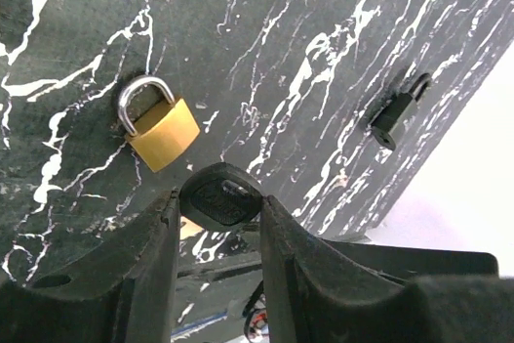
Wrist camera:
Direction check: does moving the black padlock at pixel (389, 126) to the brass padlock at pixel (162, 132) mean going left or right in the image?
left
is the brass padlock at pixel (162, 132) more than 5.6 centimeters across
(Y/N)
N
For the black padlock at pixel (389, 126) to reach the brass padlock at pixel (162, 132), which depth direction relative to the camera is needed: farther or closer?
closer
